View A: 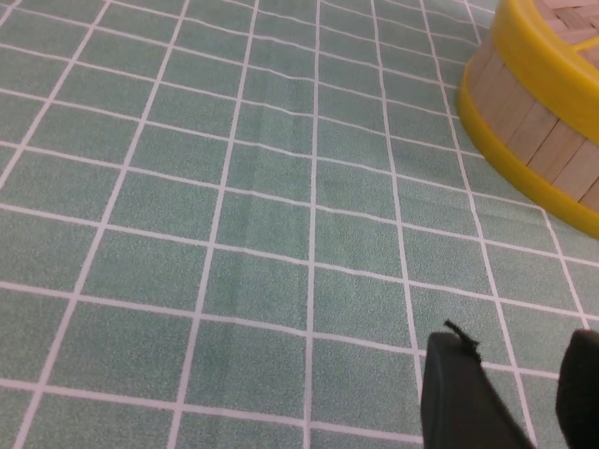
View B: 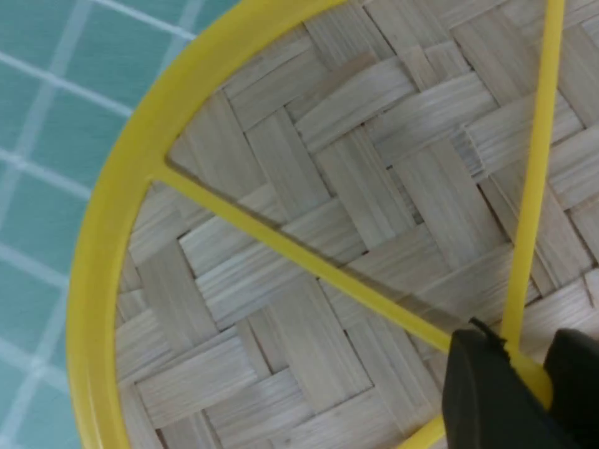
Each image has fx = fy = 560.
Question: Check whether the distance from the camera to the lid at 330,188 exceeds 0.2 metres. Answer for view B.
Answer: Nope.

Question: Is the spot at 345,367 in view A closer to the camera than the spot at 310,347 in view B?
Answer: Nope.

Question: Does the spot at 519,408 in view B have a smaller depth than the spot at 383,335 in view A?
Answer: Yep.

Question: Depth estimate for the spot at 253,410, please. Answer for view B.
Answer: 0.130 metres.

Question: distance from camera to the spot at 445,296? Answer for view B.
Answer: 0.125 metres.

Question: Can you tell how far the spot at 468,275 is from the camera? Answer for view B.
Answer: 0.125 metres.

